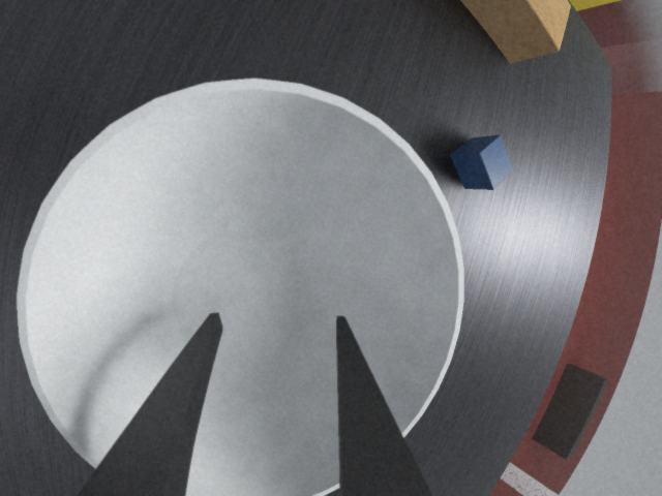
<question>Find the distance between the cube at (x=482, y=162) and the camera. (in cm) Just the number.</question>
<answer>16</answer>
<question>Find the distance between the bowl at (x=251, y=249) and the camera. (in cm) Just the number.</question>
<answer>14</answer>
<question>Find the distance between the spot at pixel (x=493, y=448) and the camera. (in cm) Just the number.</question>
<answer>26</answer>
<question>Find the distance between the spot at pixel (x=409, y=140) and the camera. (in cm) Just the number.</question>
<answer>16</answer>
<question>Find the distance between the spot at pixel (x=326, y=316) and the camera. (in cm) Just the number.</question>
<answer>15</answer>
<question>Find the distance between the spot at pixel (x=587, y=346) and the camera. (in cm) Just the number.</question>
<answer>185</answer>
